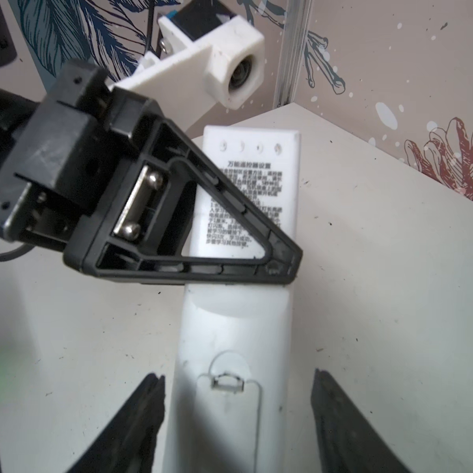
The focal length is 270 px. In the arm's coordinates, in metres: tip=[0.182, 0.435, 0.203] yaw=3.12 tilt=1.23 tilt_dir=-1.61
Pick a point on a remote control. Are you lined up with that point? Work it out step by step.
Remote control: pixel (246, 327)
Where the gripper would land if it went straight down: (234, 393)
Gap right in the image ≈ 0.004 m
Gap up in the image ≈ 0.020 m
Image right, in the arm's axes = (cos(yaw), sin(yaw)) = (cos(3.12), sin(3.12)) = (-1.000, 0.022)
Image up, in the arm's axes = (-sin(yaw), cos(yaw)) = (-0.022, -1.000)
Move = gap right × image right + gap up × image up = 0.004 × (-1.000, 0.022) + 0.020 × (-0.022, -1.000) = (-0.004, -0.020) m
Target = tip + move = (0.182, 0.435) + (-0.004, -0.020) = (0.178, 0.415) m
Length of the move = √((-0.004)² + (-0.020)²) = 0.02040 m
Lined up (within 0.02 m)? 0.02040 ≥ 0.02, so no
